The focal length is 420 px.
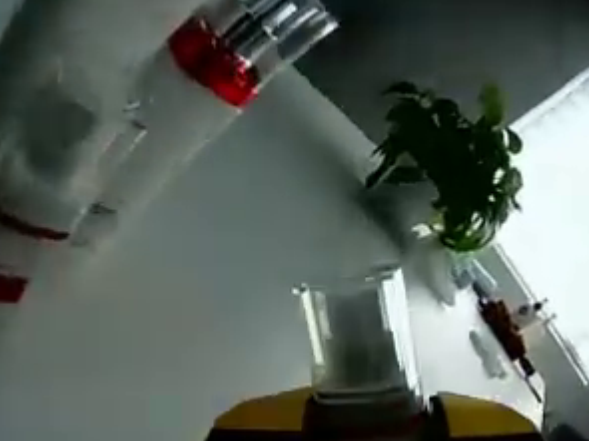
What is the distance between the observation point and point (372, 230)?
0.72 meters

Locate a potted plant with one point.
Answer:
(450,154)

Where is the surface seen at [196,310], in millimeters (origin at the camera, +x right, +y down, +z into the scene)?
(-61, 54, 250)

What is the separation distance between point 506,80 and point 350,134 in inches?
63.26

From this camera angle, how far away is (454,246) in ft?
2.82

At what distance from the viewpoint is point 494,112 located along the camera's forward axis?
830 millimetres

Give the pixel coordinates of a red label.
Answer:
(2, 288)

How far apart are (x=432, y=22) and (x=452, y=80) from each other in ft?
1.72

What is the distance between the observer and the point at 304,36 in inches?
5.60

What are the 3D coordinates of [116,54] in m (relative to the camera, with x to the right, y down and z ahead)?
(-0.053, -0.046, 0.107)

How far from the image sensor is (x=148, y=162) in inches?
6.14

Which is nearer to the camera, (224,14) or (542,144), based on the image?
(224,14)

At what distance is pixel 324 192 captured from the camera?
2.067 feet

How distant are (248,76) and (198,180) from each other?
0.21 m

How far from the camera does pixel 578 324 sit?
1.77 meters

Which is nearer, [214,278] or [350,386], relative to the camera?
[350,386]

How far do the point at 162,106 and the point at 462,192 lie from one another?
2.429 ft

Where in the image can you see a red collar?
(198, 68)

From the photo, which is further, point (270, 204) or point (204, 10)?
point (270, 204)

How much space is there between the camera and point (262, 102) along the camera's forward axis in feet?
2.15
